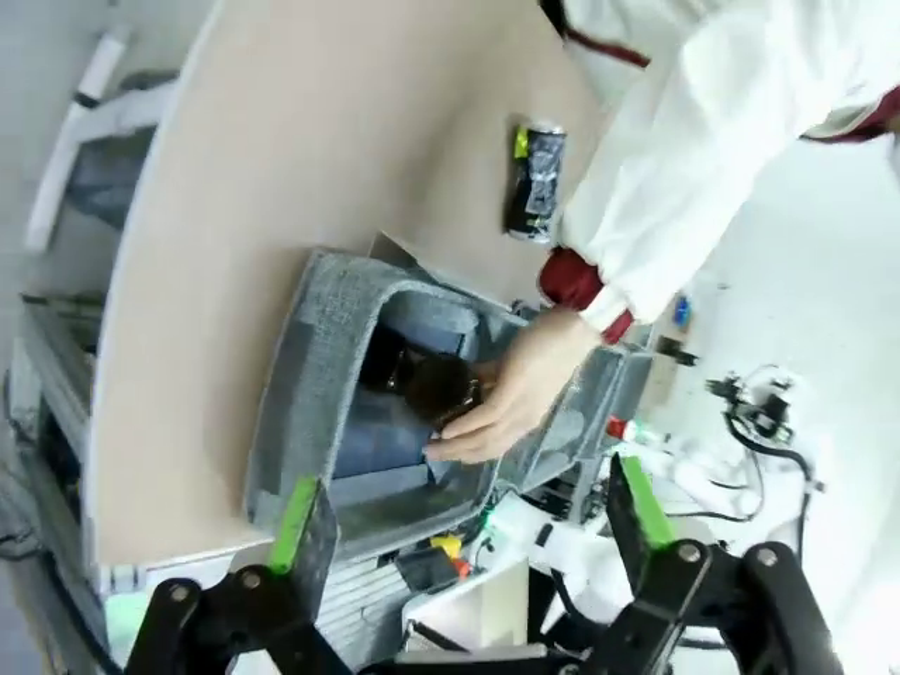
- Am I right that the dark can @ (539, 144) is wider than 3 centimeters? Format: JSON
- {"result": true}
